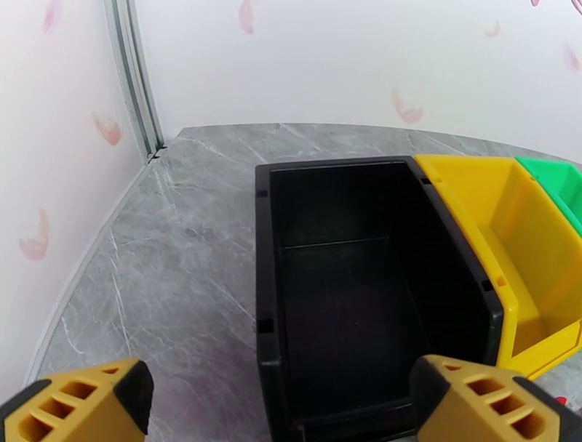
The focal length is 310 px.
Operator: Order the spot at pixel (x=107, y=62) and the spot at pixel (x=28, y=264) by distance to the camera: which is closest?
Robot: The spot at pixel (x=28, y=264).
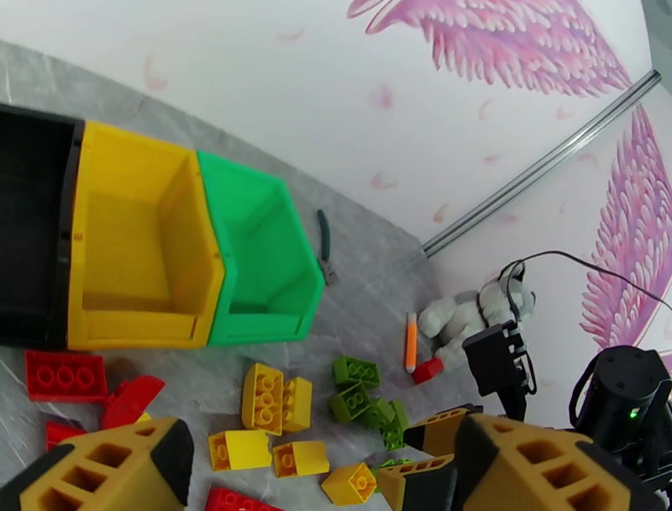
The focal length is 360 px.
Operator: Order the spot at pixel (x=58, y=145) and the spot at pixel (x=107, y=411) by distance to the camera: which is closest?
Robot: The spot at pixel (x=107, y=411).
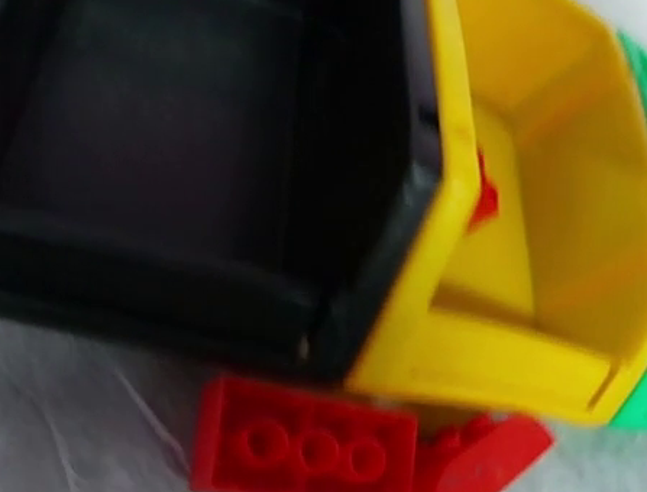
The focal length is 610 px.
Operator: Order the spot at pixel (x=117, y=330) and the spot at pixel (x=612, y=206) by distance to the camera: which is closest?
Robot: The spot at pixel (x=117, y=330).
